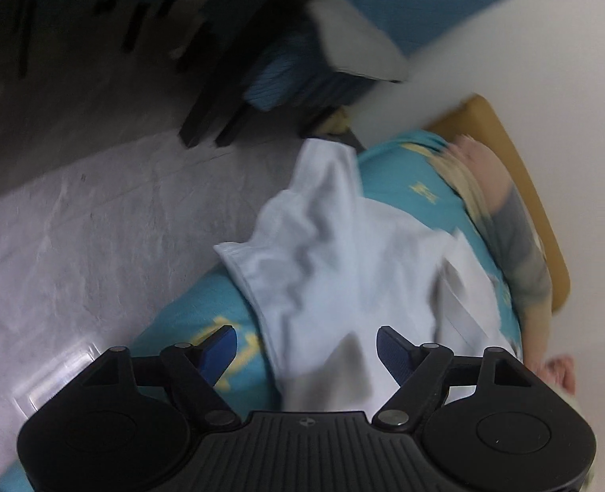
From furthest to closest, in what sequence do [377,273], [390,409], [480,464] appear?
[377,273] > [390,409] > [480,464]

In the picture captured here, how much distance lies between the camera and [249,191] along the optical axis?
714 millimetres

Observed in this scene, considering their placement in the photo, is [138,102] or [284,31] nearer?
[284,31]

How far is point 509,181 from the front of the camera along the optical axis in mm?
535

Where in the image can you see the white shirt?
[344, 269]

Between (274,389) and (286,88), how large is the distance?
59.6 cm

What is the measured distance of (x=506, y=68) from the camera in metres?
0.656

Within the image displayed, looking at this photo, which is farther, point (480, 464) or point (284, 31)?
point (284, 31)

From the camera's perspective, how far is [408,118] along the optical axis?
91.6 cm

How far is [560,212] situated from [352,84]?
0.831 meters

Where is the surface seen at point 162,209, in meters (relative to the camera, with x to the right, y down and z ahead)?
(-0.282, -0.077, 0.550)

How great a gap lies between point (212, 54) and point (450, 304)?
3.251 ft

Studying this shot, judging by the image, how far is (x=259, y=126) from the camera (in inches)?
32.48

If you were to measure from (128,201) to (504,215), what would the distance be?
2.493ft

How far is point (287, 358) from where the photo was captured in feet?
0.509

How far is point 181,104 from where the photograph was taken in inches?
26.42

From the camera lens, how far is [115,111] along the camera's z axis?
53.6cm

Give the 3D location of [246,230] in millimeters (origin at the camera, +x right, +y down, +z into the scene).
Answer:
(-127, -37, 670)
